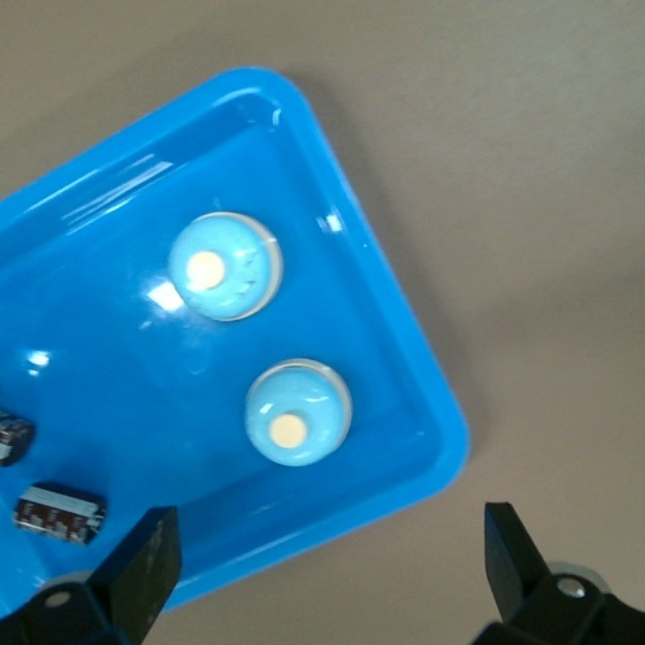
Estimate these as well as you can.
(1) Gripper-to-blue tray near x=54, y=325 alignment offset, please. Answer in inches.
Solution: 7.4 inches to the left / 1.5 inches up.
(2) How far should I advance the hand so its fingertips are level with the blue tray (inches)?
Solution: About 6.9 inches.
